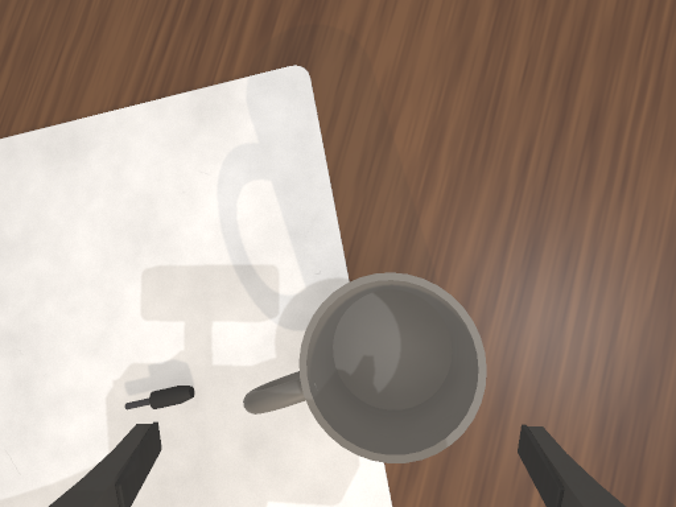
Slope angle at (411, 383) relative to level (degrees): 0 degrees
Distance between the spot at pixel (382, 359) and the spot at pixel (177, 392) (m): 0.12 meters
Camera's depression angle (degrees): 79 degrees
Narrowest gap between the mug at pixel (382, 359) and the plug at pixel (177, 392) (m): 0.05 meters
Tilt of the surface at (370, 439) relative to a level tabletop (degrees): 90 degrees
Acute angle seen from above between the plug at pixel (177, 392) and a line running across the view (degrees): 13 degrees
